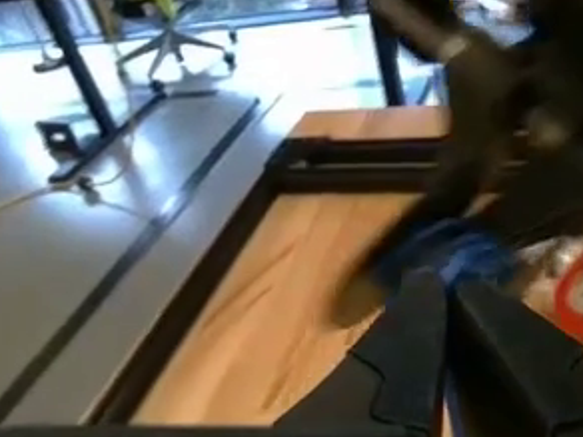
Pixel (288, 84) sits 3.0 meters from the camera.
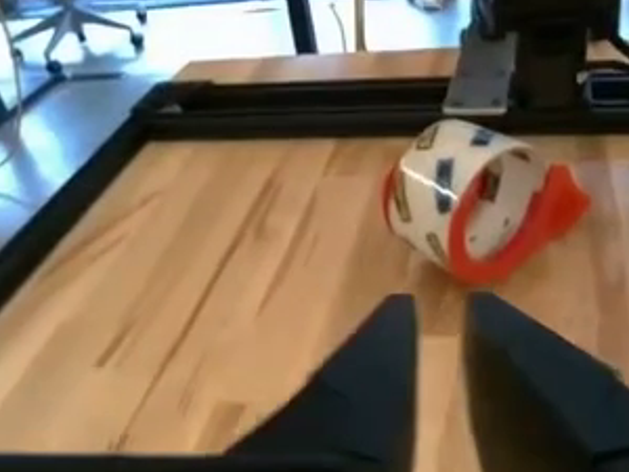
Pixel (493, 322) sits 0.1 meters from the camera.
